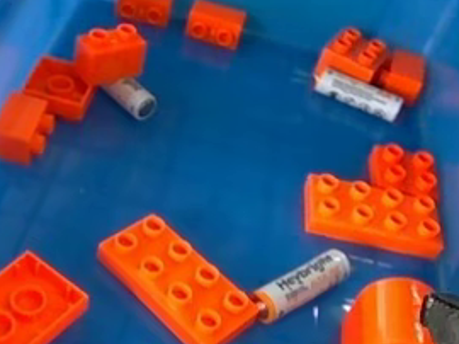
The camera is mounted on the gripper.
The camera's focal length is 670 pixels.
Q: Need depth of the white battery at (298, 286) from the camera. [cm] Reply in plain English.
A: In this image, the depth of the white battery at (298, 286) is roughly 25.8 centimeters.
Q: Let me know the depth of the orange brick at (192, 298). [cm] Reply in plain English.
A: From the lens, the orange brick at (192, 298) is about 24.9 centimeters away.
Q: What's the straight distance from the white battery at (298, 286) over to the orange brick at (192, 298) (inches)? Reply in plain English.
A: As the crow flies, the white battery at (298, 286) to the orange brick at (192, 298) is 1.7 inches.
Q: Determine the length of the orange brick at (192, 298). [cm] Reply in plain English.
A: The longest visible dimension of the orange brick at (192, 298) is 5.9 centimeters.
